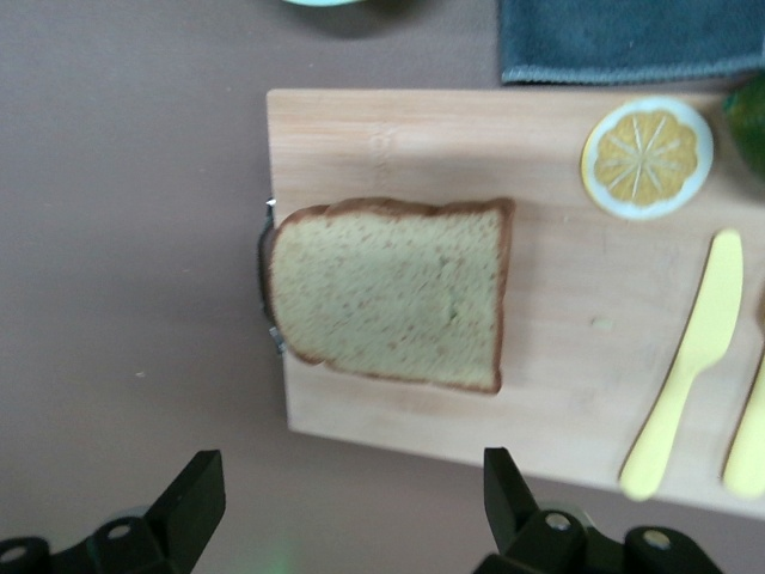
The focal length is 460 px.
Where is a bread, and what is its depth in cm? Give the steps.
Position in the image: (390, 293)
Endpoints: (267, 278), (503, 296)
Size in pixels = √((503 − 267)² + (296 − 278)²) = 237 px
Actual size ≈ 14.2 cm
Distance from the camera = focal length × actual size ÷ size in pixels = 460 × 14.2 ÷ 237 = 27.6 cm
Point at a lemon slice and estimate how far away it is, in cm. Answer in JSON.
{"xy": [647, 157], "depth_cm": 22.5}
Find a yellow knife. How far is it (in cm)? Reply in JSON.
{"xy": [684, 365], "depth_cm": 25.7}
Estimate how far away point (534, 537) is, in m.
0.10
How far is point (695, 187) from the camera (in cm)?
22.4
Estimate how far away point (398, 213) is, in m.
0.25
